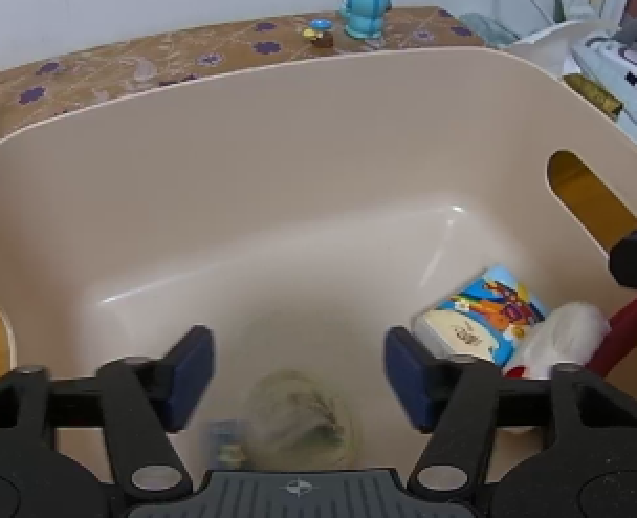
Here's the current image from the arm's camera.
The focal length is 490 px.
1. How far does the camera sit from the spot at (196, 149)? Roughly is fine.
23 cm or so.
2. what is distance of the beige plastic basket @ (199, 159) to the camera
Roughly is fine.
About 23 cm from the camera.
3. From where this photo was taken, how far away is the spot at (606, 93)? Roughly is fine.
Looks like 34 cm.
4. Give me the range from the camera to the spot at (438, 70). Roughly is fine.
Roughly 25 cm.
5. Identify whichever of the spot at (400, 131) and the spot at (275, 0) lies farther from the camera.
The spot at (275, 0) is farther.
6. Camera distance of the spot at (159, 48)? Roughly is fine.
Maybe 47 cm.
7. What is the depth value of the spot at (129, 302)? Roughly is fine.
26 cm, roughly.
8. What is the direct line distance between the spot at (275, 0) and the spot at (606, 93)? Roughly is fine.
I get 38 cm.
